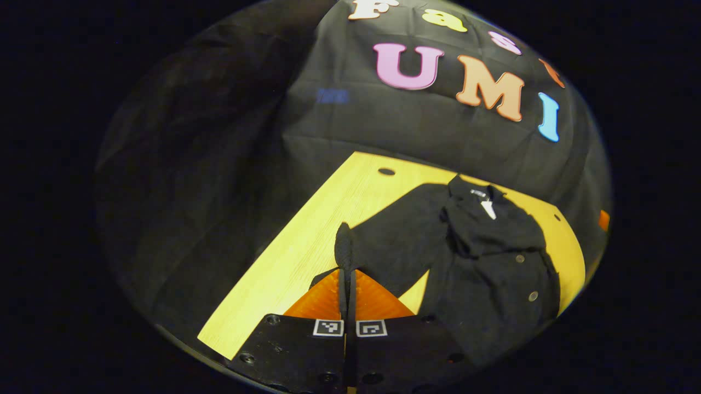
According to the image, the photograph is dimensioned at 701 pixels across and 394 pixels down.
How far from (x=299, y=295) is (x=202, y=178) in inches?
17.41

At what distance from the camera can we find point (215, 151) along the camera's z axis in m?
0.374

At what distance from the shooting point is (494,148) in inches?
21.04

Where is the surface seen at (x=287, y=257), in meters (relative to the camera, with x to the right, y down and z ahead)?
(-0.089, 0.094, 0.222)

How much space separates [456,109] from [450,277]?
0.695 metres

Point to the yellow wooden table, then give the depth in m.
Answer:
[306, 246], 0.243 m

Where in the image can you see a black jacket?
(493, 273)

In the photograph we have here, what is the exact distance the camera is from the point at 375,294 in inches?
3.99

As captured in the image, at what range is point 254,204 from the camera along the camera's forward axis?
2.080 feet

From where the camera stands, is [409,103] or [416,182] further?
[409,103]

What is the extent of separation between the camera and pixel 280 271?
20.0 cm

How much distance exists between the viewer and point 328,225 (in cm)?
28.7

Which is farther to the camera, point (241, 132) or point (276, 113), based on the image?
point (276, 113)

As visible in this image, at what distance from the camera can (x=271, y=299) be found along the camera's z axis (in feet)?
0.529

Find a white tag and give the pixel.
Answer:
(487, 208)

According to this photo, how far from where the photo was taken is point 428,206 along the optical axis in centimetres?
34.0

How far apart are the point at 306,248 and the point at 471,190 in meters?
0.450

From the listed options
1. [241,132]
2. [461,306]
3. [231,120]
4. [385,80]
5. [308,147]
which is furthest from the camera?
[308,147]

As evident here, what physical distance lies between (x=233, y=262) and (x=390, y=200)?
607mm

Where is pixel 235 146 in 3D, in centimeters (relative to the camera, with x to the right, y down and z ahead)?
(-37.8, -19.7, 45.6)
